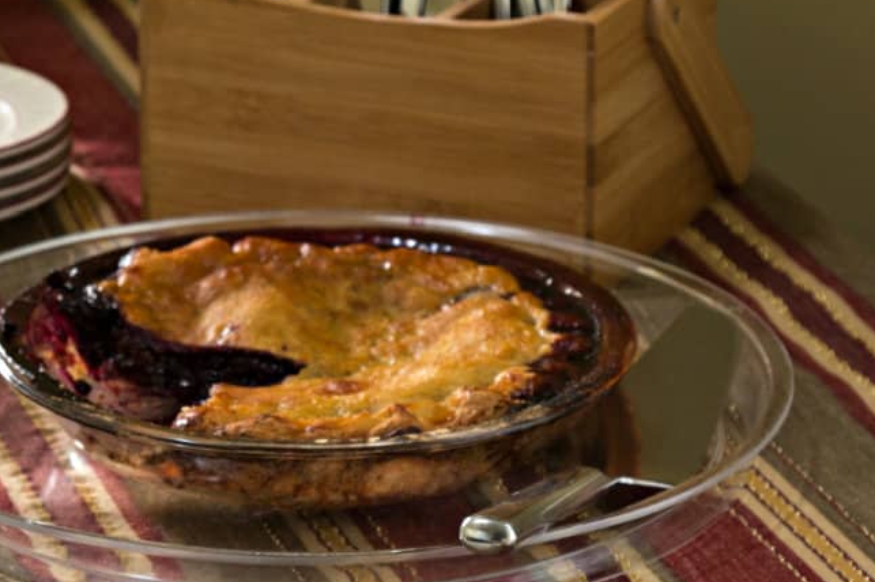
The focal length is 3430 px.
true length of the pie at (324, 339) (meters) = 0.22
camera range to the wooden utensil caddy at (440, 95) (meters) = 1.42
